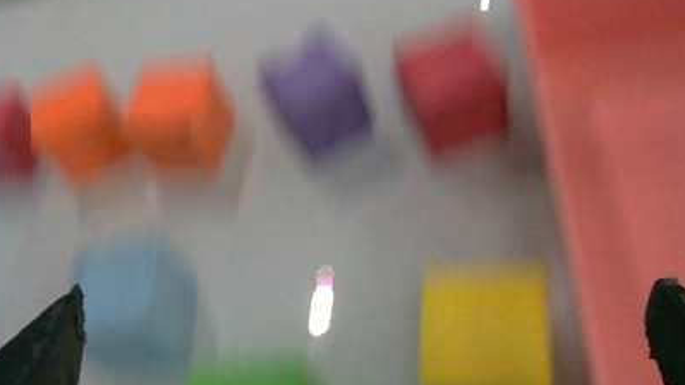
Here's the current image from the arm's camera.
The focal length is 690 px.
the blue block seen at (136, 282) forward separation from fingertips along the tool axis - 232 millimeters
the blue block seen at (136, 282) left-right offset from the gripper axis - 94 millimeters left
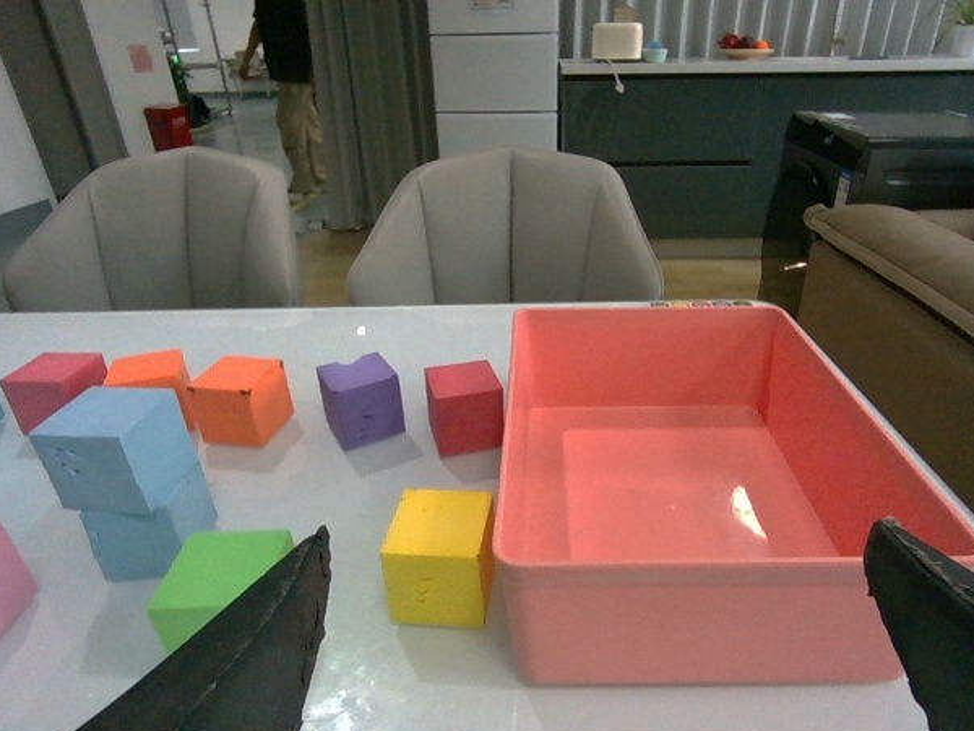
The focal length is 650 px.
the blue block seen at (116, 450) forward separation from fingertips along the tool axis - 243 millimeters
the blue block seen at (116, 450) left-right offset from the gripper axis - 253 millimeters left
